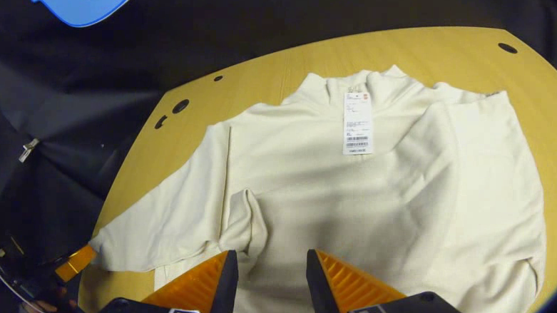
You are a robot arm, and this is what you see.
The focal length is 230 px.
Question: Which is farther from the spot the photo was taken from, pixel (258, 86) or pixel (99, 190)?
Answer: It's pixel (99, 190).

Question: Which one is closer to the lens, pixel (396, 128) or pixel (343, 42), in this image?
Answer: Pixel (396, 128) is closest.

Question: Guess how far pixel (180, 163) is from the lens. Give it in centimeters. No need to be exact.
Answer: The camera is 41 centimetres from pixel (180, 163).

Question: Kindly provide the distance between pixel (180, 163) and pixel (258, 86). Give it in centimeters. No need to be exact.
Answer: It's about 24 centimetres.

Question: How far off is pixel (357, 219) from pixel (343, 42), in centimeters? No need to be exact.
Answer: Just about 44 centimetres.

